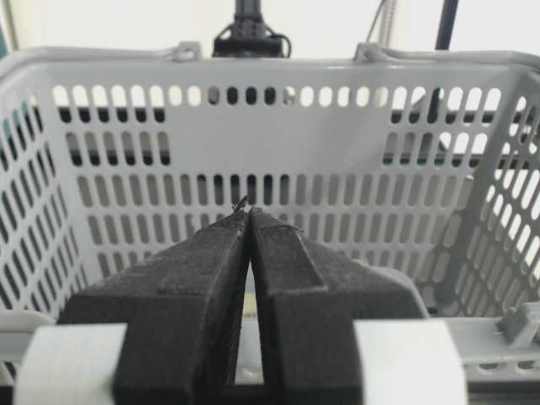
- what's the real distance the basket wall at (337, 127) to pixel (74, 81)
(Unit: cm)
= 22.5
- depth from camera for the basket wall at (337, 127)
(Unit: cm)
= 47.9
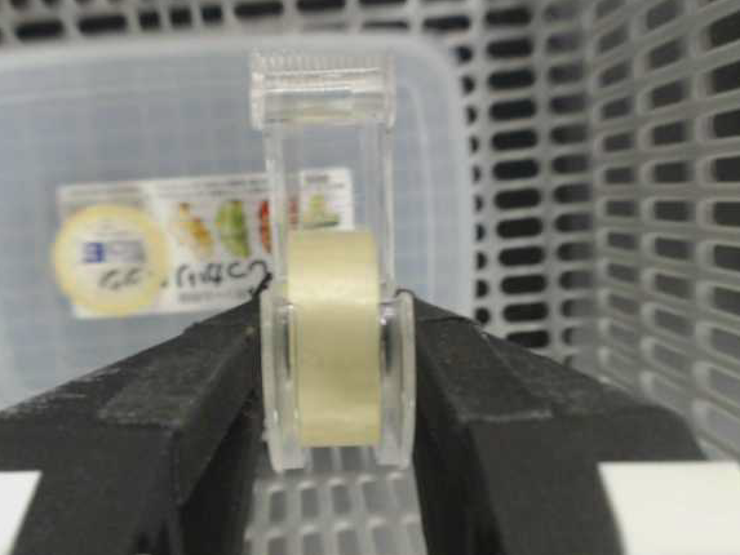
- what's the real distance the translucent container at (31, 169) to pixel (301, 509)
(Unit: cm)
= 19.5
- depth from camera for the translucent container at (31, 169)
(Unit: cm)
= 31.7
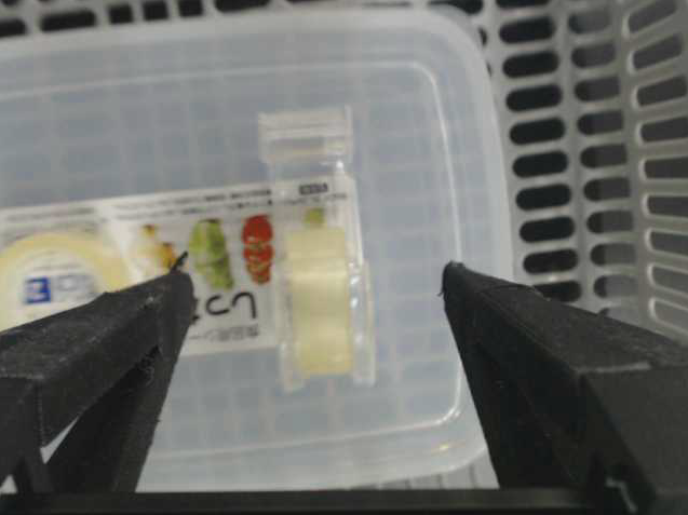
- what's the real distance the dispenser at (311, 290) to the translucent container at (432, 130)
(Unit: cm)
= 7.0
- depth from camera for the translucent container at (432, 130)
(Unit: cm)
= 21.9
